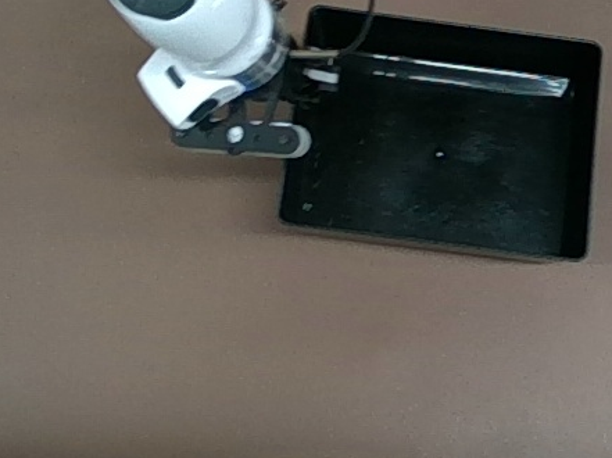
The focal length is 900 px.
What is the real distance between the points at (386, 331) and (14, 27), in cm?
61.8
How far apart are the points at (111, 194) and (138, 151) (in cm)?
6.0
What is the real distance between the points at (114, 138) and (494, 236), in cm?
48.4
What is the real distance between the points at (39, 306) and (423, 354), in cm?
44.9
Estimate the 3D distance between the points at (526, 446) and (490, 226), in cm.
24.5
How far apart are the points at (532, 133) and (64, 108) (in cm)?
58.0
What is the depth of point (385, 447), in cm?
99.9
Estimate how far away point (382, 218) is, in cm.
102.6
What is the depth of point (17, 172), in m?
1.101
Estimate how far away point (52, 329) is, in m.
1.040
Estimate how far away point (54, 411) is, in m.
1.009
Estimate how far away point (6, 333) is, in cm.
103.8
